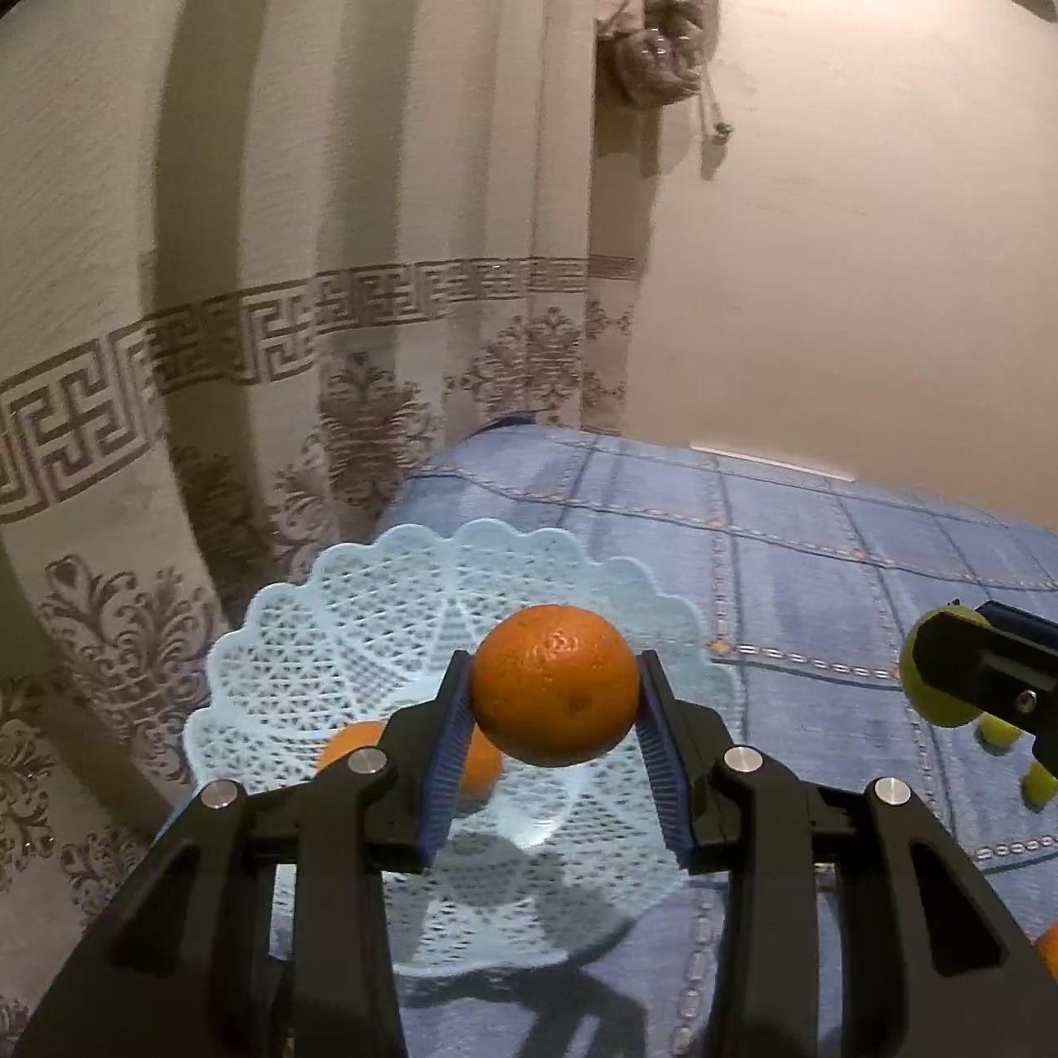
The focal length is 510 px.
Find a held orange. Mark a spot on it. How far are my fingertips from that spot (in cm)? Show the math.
Where the fingertips would meet: pixel (551, 672), depth ≈ 13.1 cm
Held orange: pixel (555, 684), depth ≈ 9.9 cm
Ahead = object depth - fingertip depth = 9.9 - 13.1 = -3.2 cm
Right of the fingertips ≈ 0.1 cm
Down from the fingertips ≈ -0.6 cm
Distance = √(ahead² + right² + down²) = √((-3.2)² + 0.1² + (-0.6)²) = 3.3 cm
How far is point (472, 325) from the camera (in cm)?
52.9
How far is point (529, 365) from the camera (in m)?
0.665
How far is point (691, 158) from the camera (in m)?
0.812
